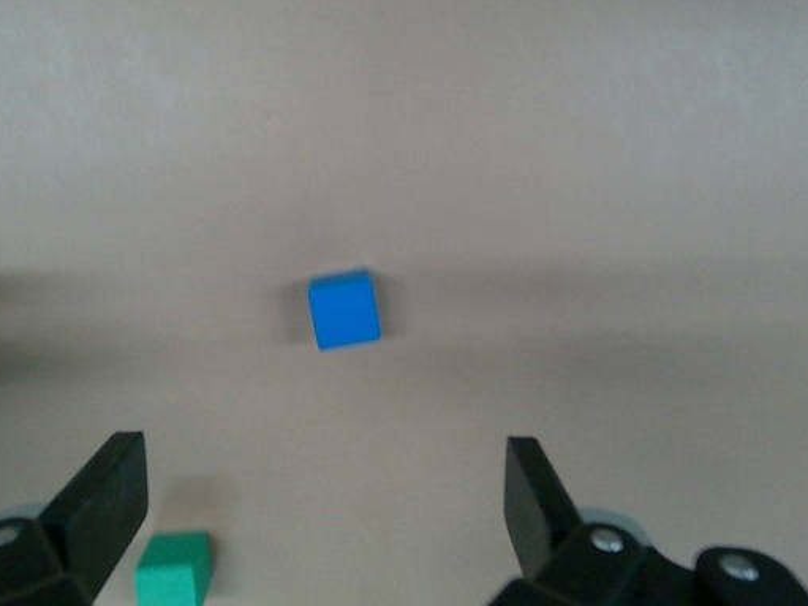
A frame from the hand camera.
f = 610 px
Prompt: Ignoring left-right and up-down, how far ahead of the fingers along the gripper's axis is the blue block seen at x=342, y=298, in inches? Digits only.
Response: 12.1

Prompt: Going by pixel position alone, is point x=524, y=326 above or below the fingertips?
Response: above

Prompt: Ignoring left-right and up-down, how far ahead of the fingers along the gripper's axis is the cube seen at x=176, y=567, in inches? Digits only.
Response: 12.2

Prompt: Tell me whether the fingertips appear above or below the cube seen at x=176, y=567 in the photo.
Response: above

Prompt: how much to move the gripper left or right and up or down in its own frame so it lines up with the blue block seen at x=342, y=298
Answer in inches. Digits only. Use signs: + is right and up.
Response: [-0.4, -1.2]

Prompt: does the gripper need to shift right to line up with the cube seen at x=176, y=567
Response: nope

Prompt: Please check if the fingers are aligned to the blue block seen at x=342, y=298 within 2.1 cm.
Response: nope

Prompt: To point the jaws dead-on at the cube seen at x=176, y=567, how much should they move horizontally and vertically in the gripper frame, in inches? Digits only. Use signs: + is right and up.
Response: [-5.8, -10.1]

